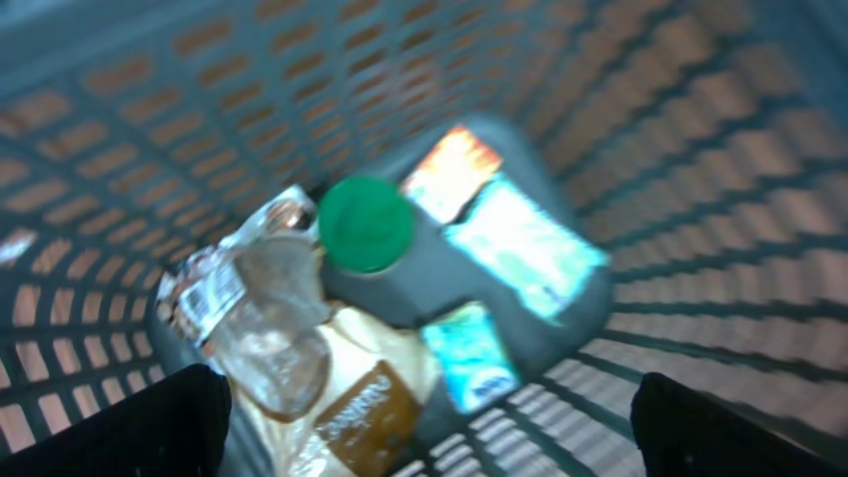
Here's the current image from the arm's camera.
1. How far ahead of the fingertips, along the approach axis, is the green lid?
A) 20 cm
B) 41 cm
C) 10 cm
D) 5 cm
A
2. From fingertips to the pale green packet located at (460,337), what's the distance?
A) 25 cm
B) 12 cm
A
3. From the wrist camera view, is the green lid on the gripper's left side?
A) No
B) Yes
B
